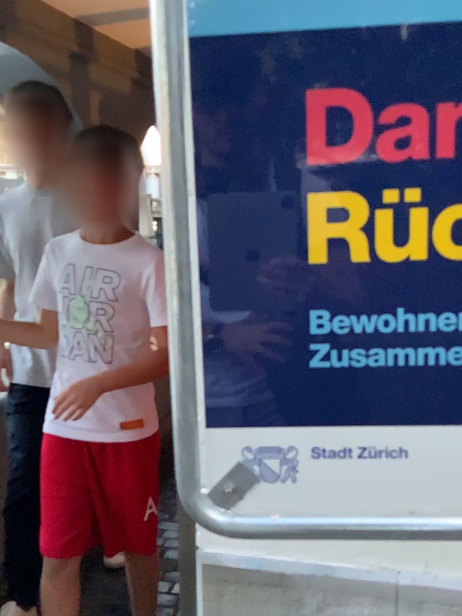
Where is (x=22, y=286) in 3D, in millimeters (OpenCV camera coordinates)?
(-676, -70, 2476)

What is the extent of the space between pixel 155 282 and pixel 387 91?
134 centimetres

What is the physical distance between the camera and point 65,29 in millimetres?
3334

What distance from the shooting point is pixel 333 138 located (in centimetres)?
75

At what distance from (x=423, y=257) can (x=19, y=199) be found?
1.99 meters

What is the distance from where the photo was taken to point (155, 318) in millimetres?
2089

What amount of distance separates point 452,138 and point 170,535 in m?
1.13

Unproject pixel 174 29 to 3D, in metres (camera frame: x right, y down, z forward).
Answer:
(-0.05, -0.27, 0.75)

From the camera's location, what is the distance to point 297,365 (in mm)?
787

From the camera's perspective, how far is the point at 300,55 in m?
0.74

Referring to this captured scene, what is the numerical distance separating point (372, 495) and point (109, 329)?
1.23m

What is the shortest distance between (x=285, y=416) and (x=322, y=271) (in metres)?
0.16

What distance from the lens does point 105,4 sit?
3067 mm

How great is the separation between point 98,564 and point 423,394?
172 cm

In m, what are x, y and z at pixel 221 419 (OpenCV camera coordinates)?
(-0.01, 0.12, 0.80)

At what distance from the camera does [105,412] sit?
198cm

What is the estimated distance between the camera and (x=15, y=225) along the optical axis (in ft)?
8.28

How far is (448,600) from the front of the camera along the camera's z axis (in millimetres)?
1338
